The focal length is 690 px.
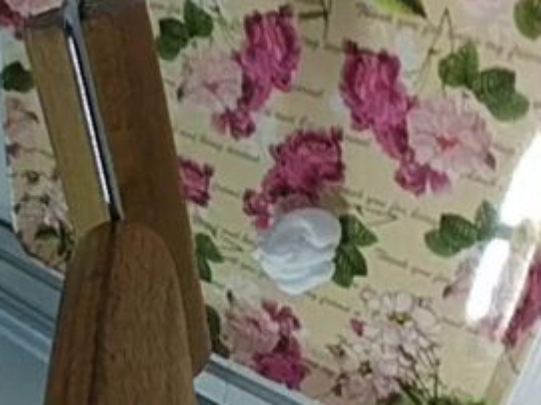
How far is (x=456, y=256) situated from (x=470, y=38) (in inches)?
3.52

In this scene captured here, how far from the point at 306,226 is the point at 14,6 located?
19.6cm

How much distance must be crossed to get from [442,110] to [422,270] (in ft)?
0.23

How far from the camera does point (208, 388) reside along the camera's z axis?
0.38 metres

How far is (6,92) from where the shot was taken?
14.31 inches

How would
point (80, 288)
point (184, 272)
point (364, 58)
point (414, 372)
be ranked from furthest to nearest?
1. point (414, 372)
2. point (364, 58)
3. point (184, 272)
4. point (80, 288)

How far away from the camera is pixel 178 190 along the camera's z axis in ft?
0.52

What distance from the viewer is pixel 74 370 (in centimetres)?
10.5

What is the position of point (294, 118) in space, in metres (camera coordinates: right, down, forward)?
(0.010, -0.035, 0.291)

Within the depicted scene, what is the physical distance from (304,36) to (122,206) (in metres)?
0.15

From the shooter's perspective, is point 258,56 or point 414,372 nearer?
point 258,56

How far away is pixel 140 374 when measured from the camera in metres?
0.10

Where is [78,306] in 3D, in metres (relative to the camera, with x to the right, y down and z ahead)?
(-0.034, 0.019, 0.119)

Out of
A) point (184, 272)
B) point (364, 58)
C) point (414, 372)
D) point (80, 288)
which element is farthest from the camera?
point (414, 372)

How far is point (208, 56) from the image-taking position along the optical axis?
0.30 metres

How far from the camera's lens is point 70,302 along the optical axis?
0.12 metres

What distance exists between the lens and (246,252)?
0.34 meters

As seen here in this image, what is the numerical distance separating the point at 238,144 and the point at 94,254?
0.598 ft

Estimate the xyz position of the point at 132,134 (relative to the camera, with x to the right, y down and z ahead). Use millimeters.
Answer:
(-30, -15, 146)

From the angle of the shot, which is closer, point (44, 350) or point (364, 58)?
point (364, 58)

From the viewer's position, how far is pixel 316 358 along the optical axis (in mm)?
343

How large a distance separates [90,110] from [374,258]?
0.18 metres
